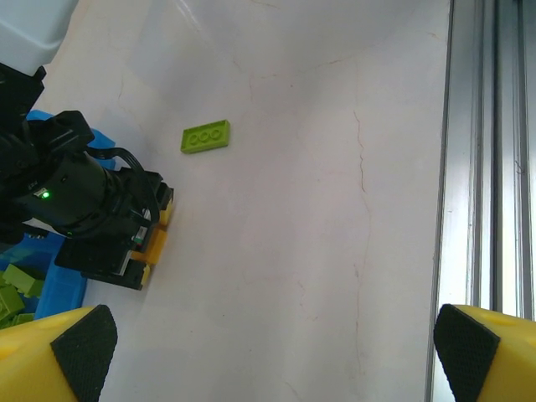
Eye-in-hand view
> Would the green lego @ (28, 282) be left of centre in a horizontally flipped copy of this image?
1) yes
2) no
2
> Would the test x > width / 2 evaluate to true for the green lego @ (28, 282)?
1) no
2) yes
1
